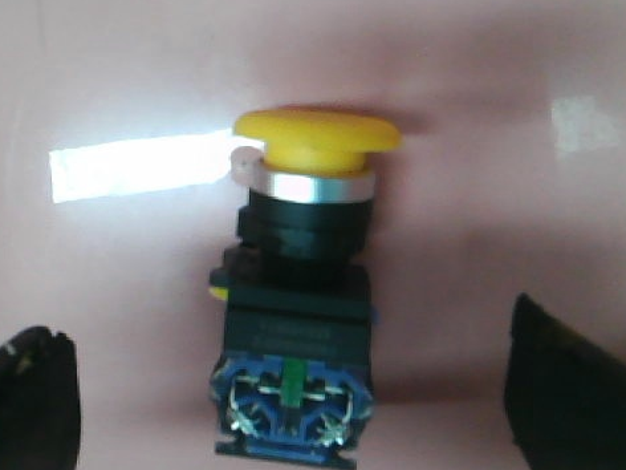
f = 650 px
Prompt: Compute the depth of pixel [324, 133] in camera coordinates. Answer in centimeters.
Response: About 14.2cm.

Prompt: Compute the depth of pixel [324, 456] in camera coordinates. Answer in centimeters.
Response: Around 15.4cm.

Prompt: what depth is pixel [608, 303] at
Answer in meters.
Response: 0.179m.

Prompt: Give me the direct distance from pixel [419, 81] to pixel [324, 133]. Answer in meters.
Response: Estimated: 0.042m.

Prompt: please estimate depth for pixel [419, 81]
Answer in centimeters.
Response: Looks like 17.1cm.

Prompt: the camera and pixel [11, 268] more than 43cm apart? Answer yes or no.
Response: No

